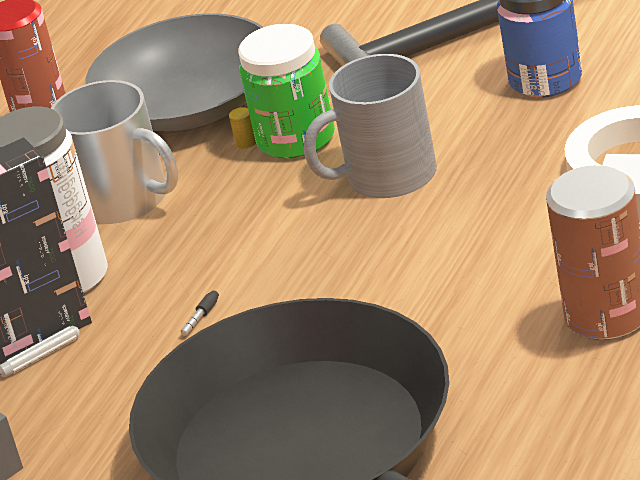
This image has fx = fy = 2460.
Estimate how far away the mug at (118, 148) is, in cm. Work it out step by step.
Real size ≈ 12.3 cm
Opposite edges: (93, 83), (144, 213)
Apparent size = √((144 - 93)² + (213 - 83)²) = 140 px
Depth = focal length · real size / apparent size = 2460 · 12.3 / 140 = 216.1 cm
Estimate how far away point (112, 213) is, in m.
2.110
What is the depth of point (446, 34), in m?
2.246
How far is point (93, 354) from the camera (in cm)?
196.9
